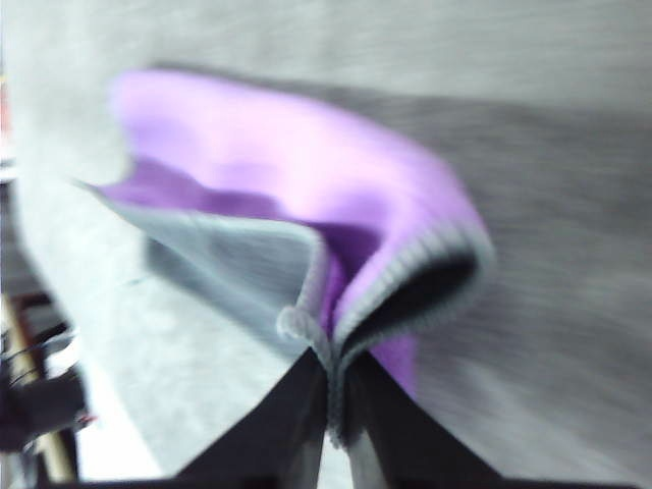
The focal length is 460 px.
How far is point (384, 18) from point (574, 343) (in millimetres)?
101

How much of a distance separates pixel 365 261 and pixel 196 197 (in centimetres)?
10.4

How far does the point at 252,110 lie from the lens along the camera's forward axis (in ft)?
0.603

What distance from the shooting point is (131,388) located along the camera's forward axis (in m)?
0.383

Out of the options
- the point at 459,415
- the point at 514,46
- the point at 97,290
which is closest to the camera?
the point at 514,46

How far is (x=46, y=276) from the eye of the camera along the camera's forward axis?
645 mm

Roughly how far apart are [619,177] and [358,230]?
0.071 m

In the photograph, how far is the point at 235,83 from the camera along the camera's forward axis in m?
0.202

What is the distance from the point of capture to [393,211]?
131mm

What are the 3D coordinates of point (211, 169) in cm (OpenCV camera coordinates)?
(-5.5, -3.3, 20.7)

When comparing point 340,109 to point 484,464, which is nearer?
point 484,464

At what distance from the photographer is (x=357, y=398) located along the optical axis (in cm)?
9.3

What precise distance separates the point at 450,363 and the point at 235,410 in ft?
0.483

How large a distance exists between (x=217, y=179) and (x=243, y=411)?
0.383 feet

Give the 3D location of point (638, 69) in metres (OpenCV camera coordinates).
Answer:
(0.058, -0.033, 0.089)

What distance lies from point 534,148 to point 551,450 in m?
0.072

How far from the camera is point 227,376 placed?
0.242m

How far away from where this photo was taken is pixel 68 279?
1.754ft

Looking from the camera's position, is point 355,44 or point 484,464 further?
point 355,44

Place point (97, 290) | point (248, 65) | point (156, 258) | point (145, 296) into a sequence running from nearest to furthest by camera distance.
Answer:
1. point (248, 65)
2. point (156, 258)
3. point (145, 296)
4. point (97, 290)

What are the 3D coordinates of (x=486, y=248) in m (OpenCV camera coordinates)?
(0.039, 0.001, 0.118)

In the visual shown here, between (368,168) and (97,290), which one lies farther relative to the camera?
(97,290)

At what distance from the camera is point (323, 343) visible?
109 millimetres
